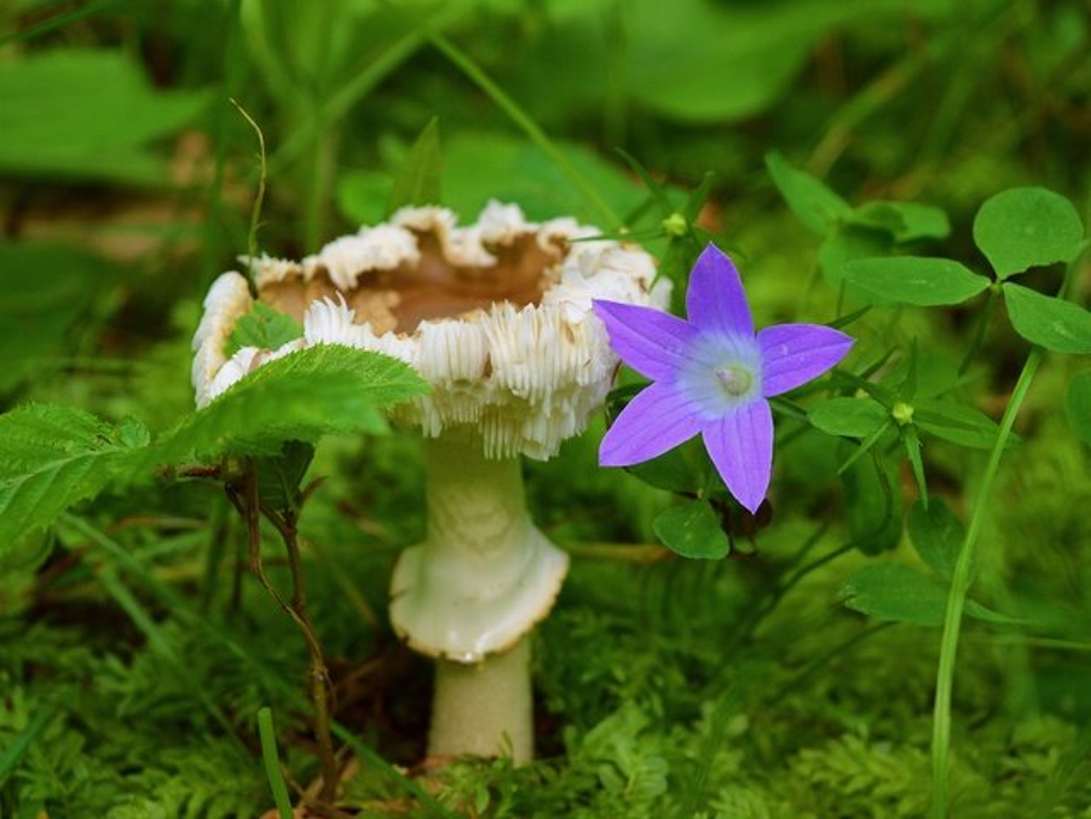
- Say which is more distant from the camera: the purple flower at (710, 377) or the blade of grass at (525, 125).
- The blade of grass.
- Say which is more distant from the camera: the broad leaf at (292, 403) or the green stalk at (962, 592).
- The green stalk.
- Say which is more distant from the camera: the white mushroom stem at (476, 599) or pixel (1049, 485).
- Pixel (1049, 485).
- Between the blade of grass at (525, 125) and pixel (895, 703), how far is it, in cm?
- About 13.2 cm.
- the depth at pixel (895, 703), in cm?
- About 37.7 cm.
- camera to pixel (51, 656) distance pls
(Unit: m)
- About 0.380 m.
